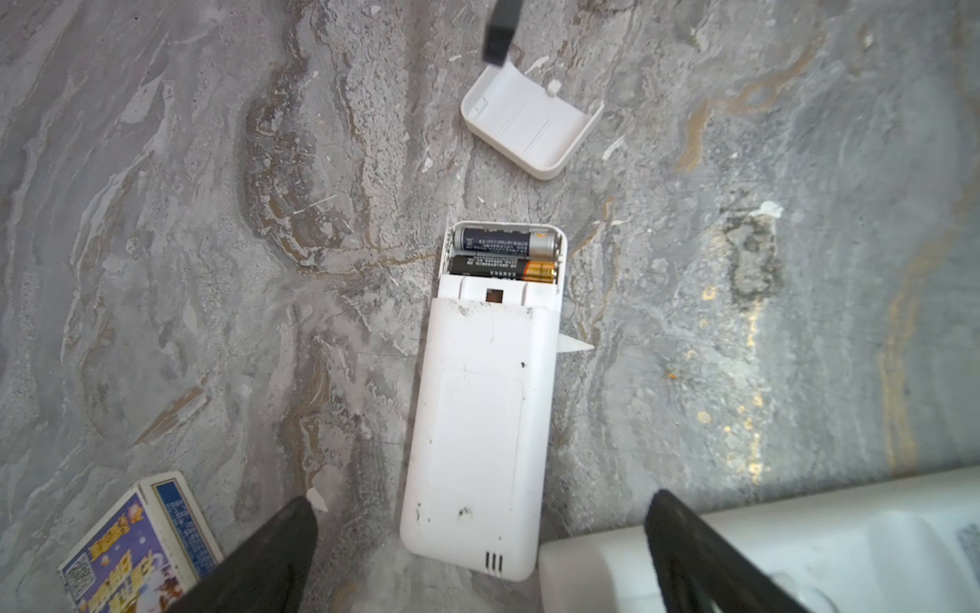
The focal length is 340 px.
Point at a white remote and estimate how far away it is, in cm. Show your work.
Pixel: (478, 425)
Edge pixels: (418, 391), (550, 405)
Size in the image = √((550 − 418)² + (405 − 391)²) = 133 px
True size ≈ 5.3 cm
Distance = focal length × true size / size in the image = 340 × 5.3 / 133 = 13.5 cm
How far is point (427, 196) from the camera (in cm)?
16.8
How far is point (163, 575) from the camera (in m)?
0.149
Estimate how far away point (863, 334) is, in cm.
12.5
